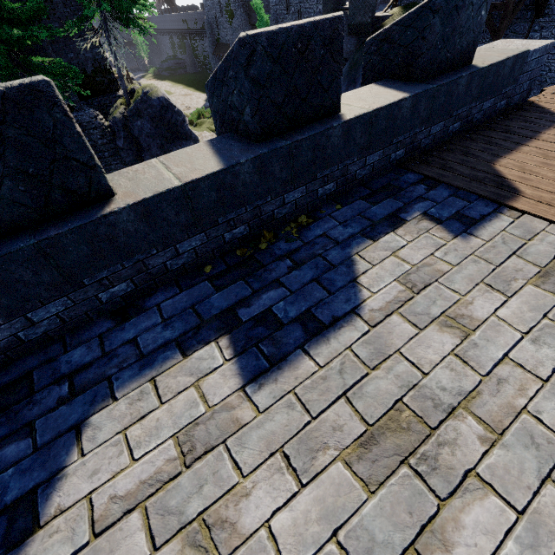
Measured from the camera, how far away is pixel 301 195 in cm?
379

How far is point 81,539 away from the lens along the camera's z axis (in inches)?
69.6

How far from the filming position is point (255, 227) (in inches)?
143

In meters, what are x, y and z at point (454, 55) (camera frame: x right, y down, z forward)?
(2.79, -3.49, 4.37)

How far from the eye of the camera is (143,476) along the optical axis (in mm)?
1985

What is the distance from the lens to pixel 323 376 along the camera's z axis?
2322 millimetres

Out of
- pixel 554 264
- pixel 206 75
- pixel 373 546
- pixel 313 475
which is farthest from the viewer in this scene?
pixel 206 75

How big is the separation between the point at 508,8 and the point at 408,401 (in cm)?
1967

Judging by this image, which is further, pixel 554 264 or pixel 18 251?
pixel 554 264

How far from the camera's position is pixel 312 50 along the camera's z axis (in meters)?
3.05

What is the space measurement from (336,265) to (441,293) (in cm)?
111

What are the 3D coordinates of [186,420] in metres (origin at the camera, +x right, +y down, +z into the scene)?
(-0.73, 1.13, 2.21)

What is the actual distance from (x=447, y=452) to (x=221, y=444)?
1593 mm

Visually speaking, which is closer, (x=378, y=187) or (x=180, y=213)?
(x=180, y=213)

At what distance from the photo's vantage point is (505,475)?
175 centimetres

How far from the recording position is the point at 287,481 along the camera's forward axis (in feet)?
6.13

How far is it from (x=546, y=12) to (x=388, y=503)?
923 inches

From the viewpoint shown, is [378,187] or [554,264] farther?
[378,187]

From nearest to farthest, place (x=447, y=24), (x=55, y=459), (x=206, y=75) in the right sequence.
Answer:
(x=55, y=459) → (x=447, y=24) → (x=206, y=75)

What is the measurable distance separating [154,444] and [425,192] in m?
4.47

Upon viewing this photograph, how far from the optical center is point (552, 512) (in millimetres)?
1630

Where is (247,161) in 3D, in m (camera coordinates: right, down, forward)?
(-0.33, -1.27, 3.04)

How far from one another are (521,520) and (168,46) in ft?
328
